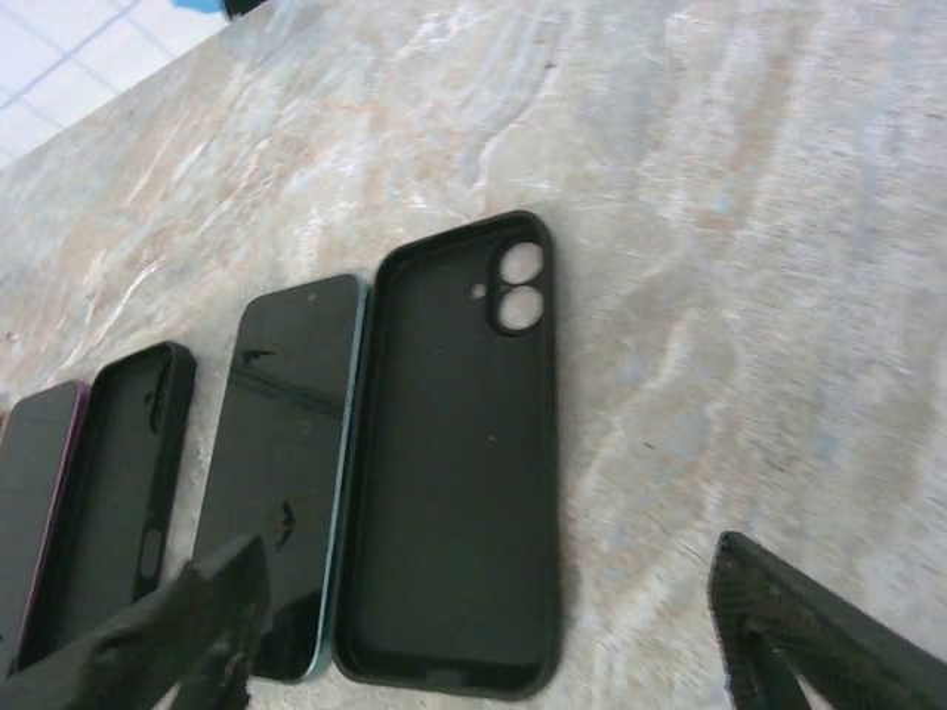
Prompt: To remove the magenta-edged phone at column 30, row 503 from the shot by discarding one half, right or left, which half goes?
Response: left

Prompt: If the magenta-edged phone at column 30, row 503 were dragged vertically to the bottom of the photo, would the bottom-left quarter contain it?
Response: yes

